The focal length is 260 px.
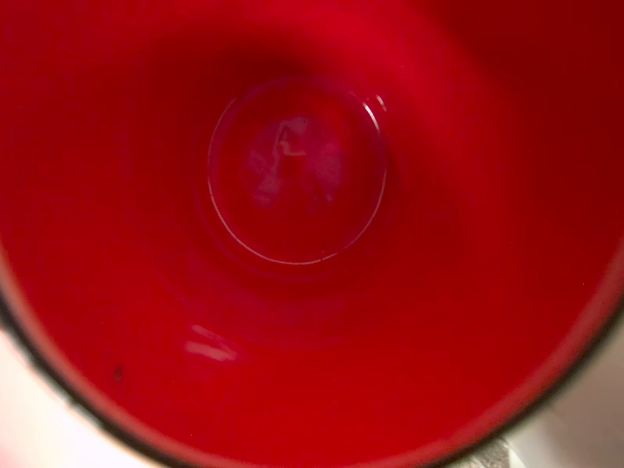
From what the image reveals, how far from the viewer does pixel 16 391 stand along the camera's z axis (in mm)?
133

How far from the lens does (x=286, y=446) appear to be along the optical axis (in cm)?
4.5

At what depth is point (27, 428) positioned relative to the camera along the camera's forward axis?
0.140 metres

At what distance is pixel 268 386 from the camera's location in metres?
0.057

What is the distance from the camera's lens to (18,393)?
5.27 inches

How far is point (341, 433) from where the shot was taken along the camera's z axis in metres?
0.048

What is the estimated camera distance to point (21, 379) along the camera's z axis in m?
0.132

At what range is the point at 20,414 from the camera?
13.7cm

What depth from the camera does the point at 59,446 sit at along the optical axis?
5.69 inches
